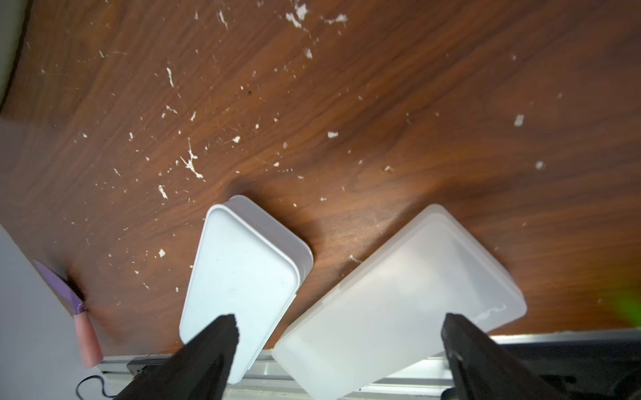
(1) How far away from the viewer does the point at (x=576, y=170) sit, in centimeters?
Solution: Roughly 11.2 cm.
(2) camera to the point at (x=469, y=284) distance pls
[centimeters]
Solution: That's 12.8 cm.
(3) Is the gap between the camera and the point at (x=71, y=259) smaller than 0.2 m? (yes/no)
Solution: no
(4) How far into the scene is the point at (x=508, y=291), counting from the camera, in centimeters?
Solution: Roughly 12.1 cm.
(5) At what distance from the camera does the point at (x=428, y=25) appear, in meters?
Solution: About 0.114 m.
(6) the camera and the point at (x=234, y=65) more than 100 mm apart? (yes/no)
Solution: yes
